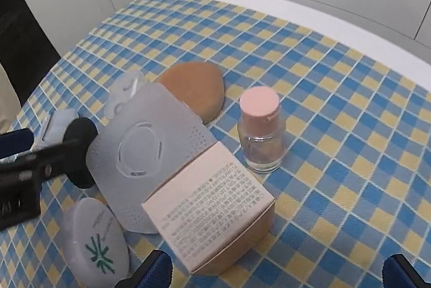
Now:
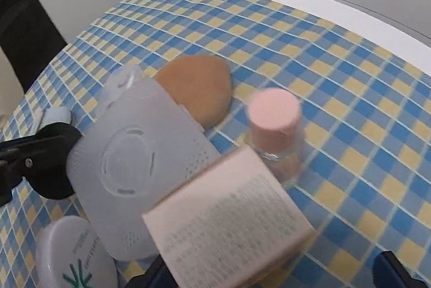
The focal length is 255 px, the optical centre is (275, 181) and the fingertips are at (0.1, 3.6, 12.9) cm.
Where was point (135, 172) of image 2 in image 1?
[146, 158]
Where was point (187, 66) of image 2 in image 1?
[184, 71]
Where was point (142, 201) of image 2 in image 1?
[151, 181]
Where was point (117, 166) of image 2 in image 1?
[130, 153]
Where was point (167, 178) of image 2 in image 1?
[172, 160]
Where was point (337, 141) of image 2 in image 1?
[314, 130]
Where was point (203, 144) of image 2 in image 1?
[204, 132]
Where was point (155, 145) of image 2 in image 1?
[162, 135]
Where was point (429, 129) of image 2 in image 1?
[396, 118]
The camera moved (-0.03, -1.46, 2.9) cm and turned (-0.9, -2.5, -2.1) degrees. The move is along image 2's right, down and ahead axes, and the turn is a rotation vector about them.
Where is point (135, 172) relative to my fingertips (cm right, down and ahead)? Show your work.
Same point in image 1: (146, 158)
Lens distortion: too large to triangulate
Depth ≈ 11.4 cm
Right of the camera ≈ -7.0 cm
Down from the camera ≈ -0.4 cm
Offset = (right, down, depth) - fingertips = (-7.0, -0.4, 11.4) - (0.1, 3.6, 12.9) = (-7.1, -4.0, -1.5) cm
Between the fingers? no
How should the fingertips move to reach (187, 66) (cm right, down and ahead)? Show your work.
Same point in image 1: (184, 71)
Lens distortion: noticeable, but triangulation still works here
Without the rotation = (184, 71) rotated by (0.9, 2.5, 2.1) degrees = (200, 65)
Shift in x = 200 - 187 = 13 px
Pixels from centre = 200 - 275 = -75 px
Depth = (focal length · move right - pixels from centre · move ahead) / shift = (255 · (-0.03) - (-75) · 2.9) / 13 = (-7.65 - (-217.5)) / 13 = 209.85 / 13 = 16.1 cm
Right of the camera ≈ -6.4 cm
Down from the camera ≈ -8.2 cm
Offset = (right, down, depth) - fingertips = (-6.4, -8.2, 16.1) - (0.1, 3.6, 12.9) = (-6.5, -11.8, 3.2) cm
Between the fingers? no
